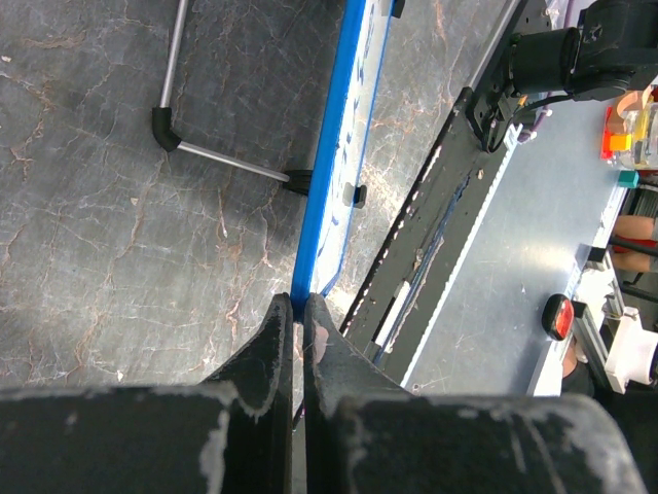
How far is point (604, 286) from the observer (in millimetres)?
827

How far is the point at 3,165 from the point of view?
0.204 m

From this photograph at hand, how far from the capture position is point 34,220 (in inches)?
8.55

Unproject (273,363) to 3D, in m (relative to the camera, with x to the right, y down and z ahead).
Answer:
(-0.011, 0.023, 0.088)

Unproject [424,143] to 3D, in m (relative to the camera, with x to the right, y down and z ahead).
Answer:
(0.091, -0.100, 0.435)

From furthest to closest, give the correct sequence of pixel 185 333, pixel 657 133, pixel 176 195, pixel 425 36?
pixel 657 133 → pixel 425 36 → pixel 185 333 → pixel 176 195

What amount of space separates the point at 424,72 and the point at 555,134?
1.081ft

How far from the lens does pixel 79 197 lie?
23.0cm

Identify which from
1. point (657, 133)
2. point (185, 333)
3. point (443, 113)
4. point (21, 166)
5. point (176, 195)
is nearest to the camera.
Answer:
point (21, 166)

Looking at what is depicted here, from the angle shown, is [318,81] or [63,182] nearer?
[63,182]

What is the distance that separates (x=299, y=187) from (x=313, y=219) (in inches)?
7.86

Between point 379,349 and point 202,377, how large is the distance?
194mm

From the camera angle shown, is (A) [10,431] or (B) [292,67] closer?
(A) [10,431]

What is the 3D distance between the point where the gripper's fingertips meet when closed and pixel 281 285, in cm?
19.2

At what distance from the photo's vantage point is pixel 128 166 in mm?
245

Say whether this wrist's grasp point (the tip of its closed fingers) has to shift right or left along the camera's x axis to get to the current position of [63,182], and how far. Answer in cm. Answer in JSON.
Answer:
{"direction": "left", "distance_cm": 12.9}

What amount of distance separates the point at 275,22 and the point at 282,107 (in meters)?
0.055

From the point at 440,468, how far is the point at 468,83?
0.497 m

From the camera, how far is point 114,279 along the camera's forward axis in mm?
250

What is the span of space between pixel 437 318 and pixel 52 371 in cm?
38.1

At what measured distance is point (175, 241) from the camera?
27.3cm

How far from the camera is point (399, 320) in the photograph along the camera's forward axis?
1.477 ft

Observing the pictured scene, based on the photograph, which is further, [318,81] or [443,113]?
[443,113]

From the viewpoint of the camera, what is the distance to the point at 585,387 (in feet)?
3.402

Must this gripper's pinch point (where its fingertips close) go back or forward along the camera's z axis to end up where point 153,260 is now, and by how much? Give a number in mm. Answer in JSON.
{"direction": "forward", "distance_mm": 116}

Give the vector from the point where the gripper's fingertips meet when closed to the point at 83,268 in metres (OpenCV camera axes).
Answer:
(-0.126, -0.007, 0.089)

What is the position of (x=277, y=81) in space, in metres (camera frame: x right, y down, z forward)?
(-0.036, -0.114, 0.305)
